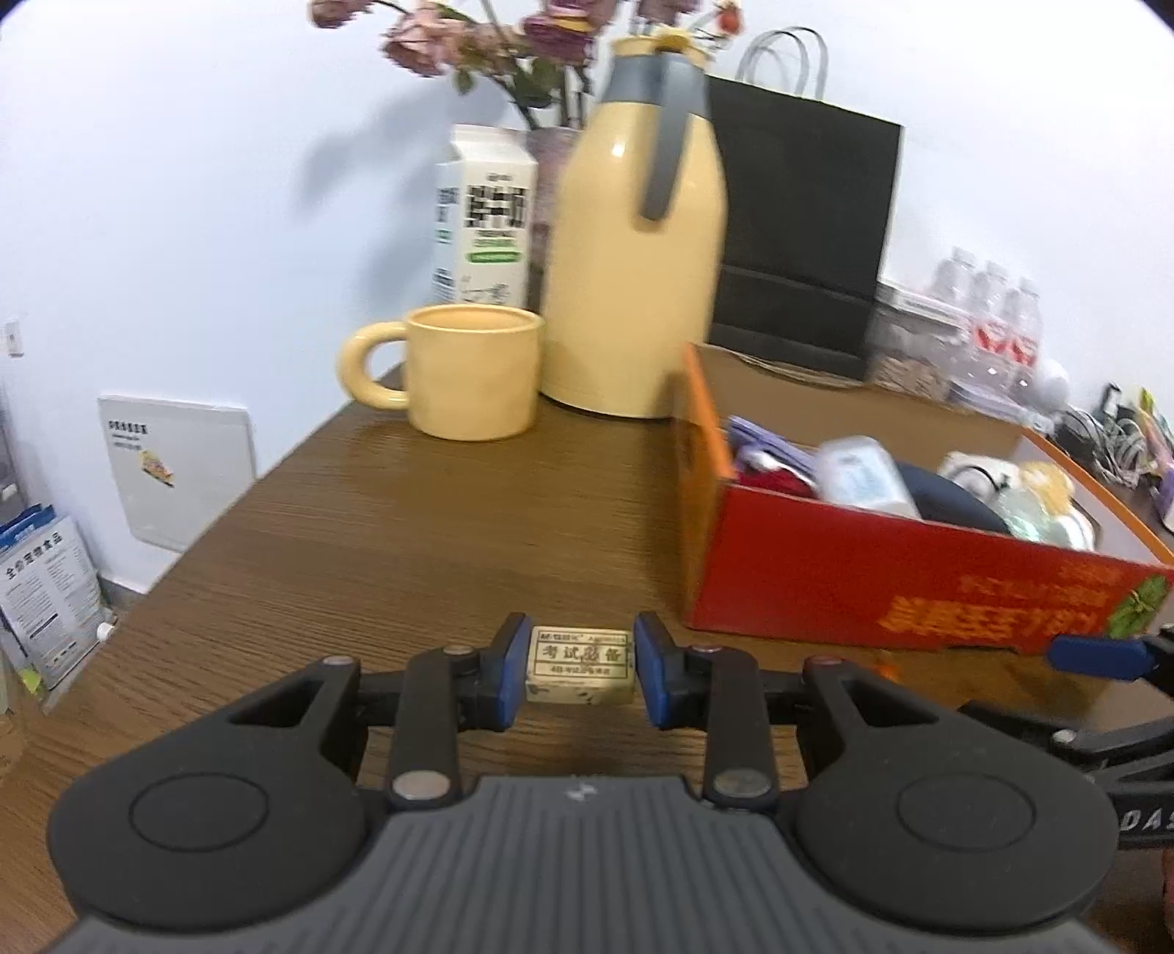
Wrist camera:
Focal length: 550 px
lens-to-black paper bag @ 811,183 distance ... 44cm
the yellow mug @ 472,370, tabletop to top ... 7cm
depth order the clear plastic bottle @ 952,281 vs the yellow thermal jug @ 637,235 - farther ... the clear plastic bottle
